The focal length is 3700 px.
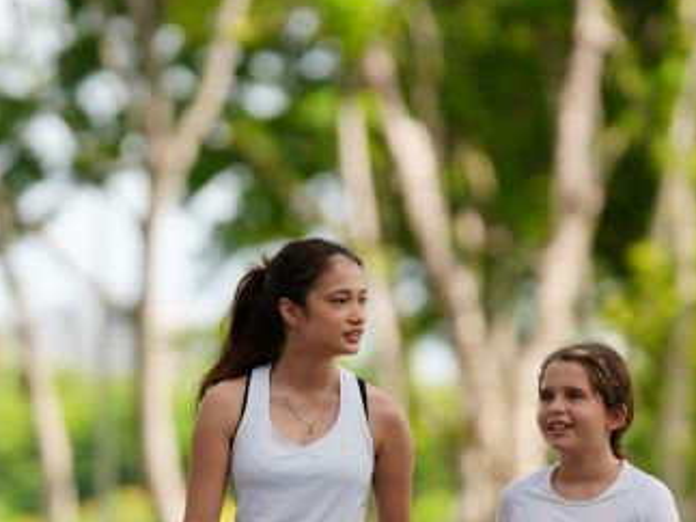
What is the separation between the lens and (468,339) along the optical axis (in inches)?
1490

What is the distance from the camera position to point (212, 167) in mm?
43925

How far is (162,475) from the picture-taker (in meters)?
36.6

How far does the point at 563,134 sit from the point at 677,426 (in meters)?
6.19

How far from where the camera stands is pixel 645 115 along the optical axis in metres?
41.2

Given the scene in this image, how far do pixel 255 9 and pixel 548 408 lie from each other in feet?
104

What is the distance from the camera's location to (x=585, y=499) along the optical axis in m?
7.85

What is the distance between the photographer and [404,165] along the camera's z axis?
122 feet

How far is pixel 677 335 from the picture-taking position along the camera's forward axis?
4101 centimetres

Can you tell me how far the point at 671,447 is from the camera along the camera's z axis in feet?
139

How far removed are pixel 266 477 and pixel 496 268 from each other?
124 feet

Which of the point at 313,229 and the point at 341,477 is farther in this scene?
the point at 313,229

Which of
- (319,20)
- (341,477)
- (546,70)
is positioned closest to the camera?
(341,477)

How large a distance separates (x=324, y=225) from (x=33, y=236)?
3270 millimetres

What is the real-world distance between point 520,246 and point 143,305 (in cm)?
983

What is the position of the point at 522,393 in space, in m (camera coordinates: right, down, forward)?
(1.87, 1.42, 39.55)

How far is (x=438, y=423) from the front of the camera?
41291mm

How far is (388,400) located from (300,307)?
11.5 inches

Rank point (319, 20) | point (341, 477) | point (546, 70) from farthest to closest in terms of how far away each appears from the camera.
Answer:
point (546, 70) → point (319, 20) → point (341, 477)

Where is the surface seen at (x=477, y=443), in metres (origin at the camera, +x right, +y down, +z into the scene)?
(1.35, 1.90, 38.64)

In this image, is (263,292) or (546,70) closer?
(263,292)

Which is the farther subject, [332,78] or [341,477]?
[332,78]

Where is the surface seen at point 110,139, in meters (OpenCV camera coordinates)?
(-2.62, -1.35, 40.82)
